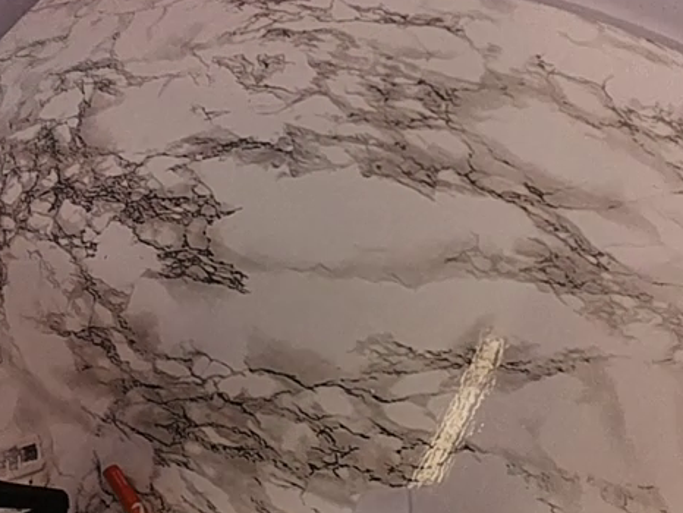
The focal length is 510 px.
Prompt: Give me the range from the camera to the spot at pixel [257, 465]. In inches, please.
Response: roughly 9.4 inches

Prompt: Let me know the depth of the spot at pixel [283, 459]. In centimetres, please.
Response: roughly 23.8 centimetres

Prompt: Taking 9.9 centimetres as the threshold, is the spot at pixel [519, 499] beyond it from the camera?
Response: yep

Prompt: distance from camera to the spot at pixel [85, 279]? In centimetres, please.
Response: roughly 31.3 centimetres

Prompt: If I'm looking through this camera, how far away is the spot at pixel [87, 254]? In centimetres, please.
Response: roughly 32.2 centimetres

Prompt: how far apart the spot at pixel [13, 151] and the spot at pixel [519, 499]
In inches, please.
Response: roughly 19.1 inches

